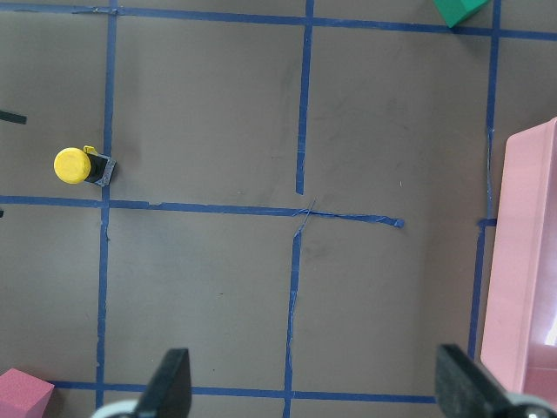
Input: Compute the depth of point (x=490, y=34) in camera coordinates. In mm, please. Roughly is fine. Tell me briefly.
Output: Estimated at 499mm.
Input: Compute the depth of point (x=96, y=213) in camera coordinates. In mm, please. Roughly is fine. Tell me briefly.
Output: Estimated at 505mm.
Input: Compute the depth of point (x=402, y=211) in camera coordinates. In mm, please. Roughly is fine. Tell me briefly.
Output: Estimated at 510mm.
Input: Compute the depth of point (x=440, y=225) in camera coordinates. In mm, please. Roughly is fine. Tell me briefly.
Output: Estimated at 512mm.
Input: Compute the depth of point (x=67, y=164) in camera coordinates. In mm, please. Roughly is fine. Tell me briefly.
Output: Estimated at 425mm.
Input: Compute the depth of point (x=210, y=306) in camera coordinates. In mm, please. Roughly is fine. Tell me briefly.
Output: Estimated at 513mm.
